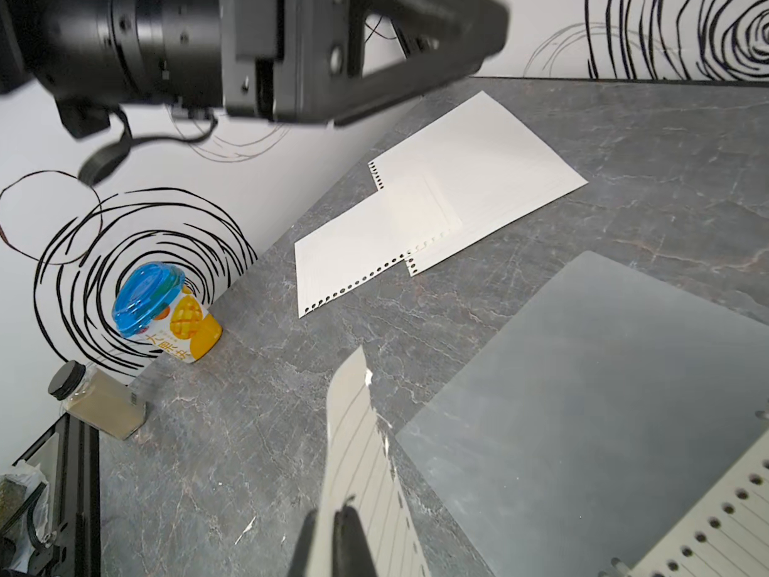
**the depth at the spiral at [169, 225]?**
about 24.5 in

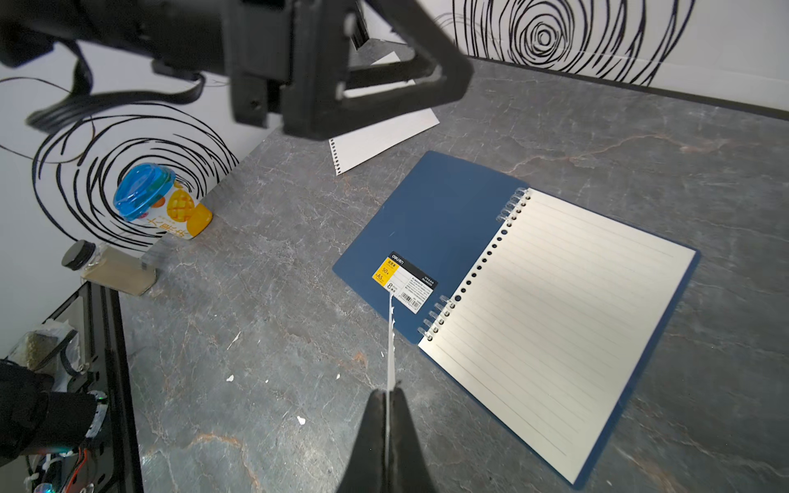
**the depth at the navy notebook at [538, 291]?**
about 10.3 in

